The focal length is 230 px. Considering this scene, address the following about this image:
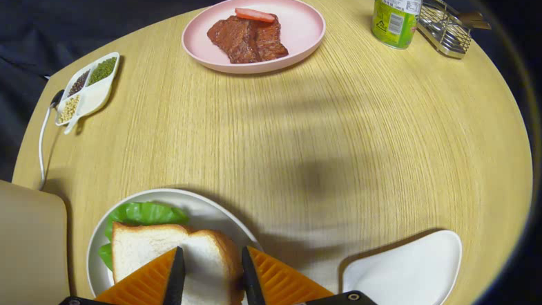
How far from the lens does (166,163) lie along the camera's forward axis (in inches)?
9.18

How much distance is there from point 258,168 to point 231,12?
337 millimetres

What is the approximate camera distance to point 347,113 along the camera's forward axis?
0.233m

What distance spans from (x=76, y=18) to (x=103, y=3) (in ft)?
0.461

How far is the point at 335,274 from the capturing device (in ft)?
0.559

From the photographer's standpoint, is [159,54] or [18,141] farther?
[18,141]

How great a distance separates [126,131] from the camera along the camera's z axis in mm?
263

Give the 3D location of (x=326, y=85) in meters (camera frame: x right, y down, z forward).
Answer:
(0.069, -0.088, 0.252)

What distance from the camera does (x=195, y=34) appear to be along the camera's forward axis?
31.0 centimetres

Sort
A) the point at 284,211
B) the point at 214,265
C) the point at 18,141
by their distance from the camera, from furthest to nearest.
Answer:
the point at 18,141, the point at 284,211, the point at 214,265

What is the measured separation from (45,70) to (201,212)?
96.2cm

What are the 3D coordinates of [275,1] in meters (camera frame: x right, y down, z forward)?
(0.031, -0.304, 0.319)

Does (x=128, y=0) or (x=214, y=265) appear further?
(x=128, y=0)

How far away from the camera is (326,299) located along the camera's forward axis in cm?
7.5

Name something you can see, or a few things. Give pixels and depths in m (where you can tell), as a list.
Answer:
- round white plate (215,210): 0.183 m
- cream toaster (14,241)
- divided condiment dish (90,86): 0.302 m
- wooden table (315,131): 0.229 m
- leafy greens (142,214): 0.178 m
- pink plate (301,27): 0.298 m

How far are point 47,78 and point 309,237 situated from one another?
1.059 metres

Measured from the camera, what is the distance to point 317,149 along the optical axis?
0.221 meters

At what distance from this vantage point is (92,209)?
216 mm
